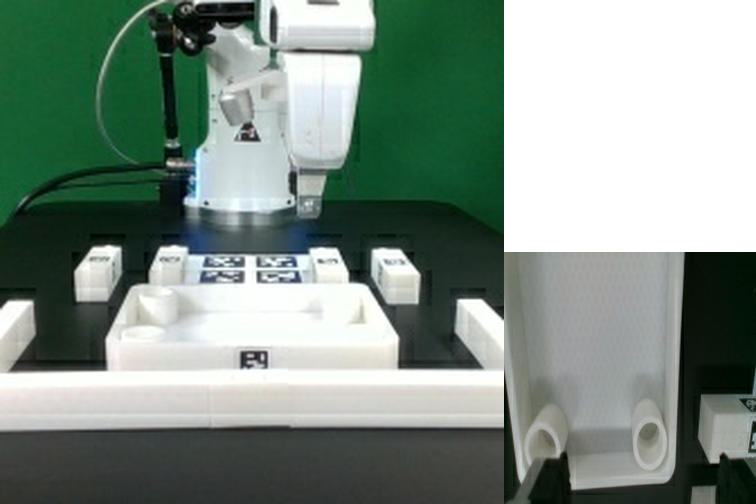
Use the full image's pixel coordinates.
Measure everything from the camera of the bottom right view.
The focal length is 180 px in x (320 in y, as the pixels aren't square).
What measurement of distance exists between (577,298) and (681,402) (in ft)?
0.411

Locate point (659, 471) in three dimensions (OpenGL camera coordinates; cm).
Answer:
(2.8, -5.4, -17.7)

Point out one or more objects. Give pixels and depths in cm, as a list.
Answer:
- panel (600, 342): 18.0 cm

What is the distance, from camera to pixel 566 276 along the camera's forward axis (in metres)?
0.168

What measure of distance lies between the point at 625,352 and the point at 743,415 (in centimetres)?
12.0

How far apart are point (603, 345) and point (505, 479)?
0.470ft

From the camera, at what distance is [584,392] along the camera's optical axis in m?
0.188

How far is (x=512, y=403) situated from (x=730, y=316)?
21.8 cm

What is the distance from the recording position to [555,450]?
0.193m

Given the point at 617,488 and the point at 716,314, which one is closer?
the point at 716,314

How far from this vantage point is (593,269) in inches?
6.63

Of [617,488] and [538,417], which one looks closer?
[538,417]

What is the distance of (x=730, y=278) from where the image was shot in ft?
0.589

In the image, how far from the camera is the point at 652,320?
180 mm

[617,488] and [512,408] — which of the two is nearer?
[512,408]

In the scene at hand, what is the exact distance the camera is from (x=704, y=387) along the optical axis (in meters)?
0.198

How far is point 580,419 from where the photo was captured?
19.3 cm

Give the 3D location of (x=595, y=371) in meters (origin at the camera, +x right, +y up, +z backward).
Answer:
(-0.038, 0.002, -0.185)
